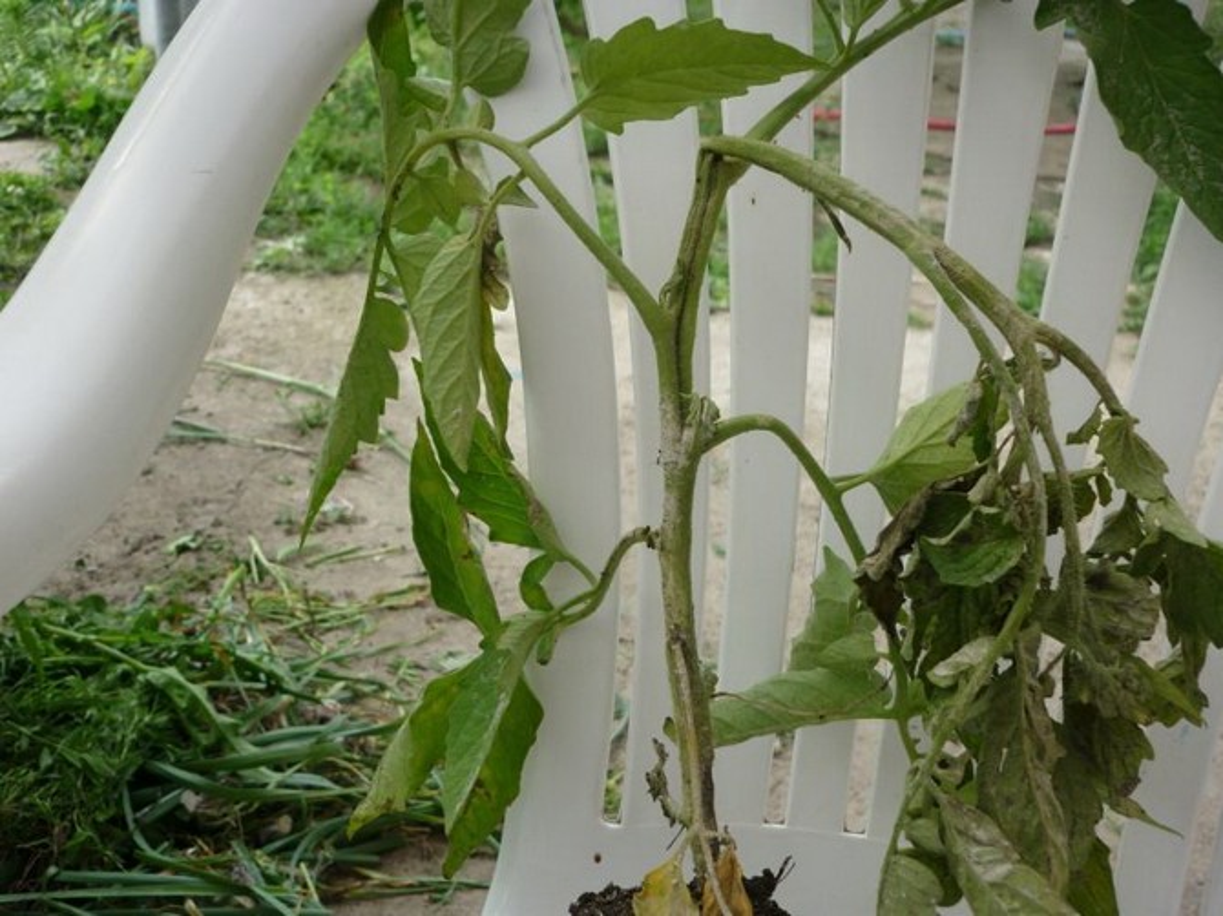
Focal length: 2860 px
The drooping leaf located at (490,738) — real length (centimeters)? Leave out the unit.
10.4
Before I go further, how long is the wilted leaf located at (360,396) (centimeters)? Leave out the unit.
9.6
